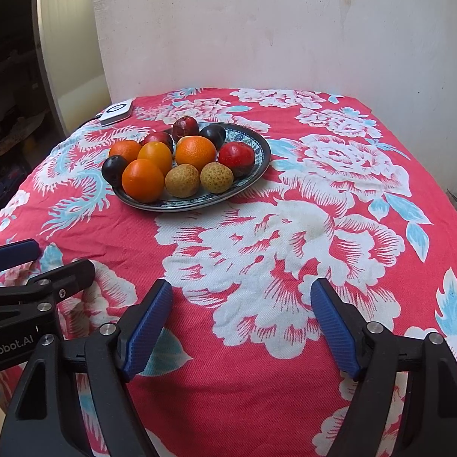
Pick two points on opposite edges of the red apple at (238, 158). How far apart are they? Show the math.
Actual size: about 2.9 cm
Endpoints: (224, 144), (251, 170)
Size in the image = sqrt((251 - 224)^2 + (170 - 144)^2) = 37 px
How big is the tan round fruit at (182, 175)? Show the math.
Actual size: about 2.4 cm
Endpoints: (182, 164), (182, 197)
Size in the image = 197 - 164 = 33 px
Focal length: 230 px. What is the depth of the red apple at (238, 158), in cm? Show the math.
Distance = focal length * actual size / size in the image = 230 * 2.9 / 37 = 18.0 cm
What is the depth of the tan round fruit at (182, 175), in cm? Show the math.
Distance = focal length * actual size / size in the image = 230 * 2.4 / 33 = 16.7 cm
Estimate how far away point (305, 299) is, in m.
0.118
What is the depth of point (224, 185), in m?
0.163
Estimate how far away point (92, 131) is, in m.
0.328
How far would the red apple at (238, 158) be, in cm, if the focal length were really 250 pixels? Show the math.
Distance = focal length * actual size / size in the image = 250 * 2.9 / 37 = 19.6 cm
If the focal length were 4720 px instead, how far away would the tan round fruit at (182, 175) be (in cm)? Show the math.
Distance = focal length * actual size / size in the image = 4720 * 2.4 / 33 = 343.3 cm
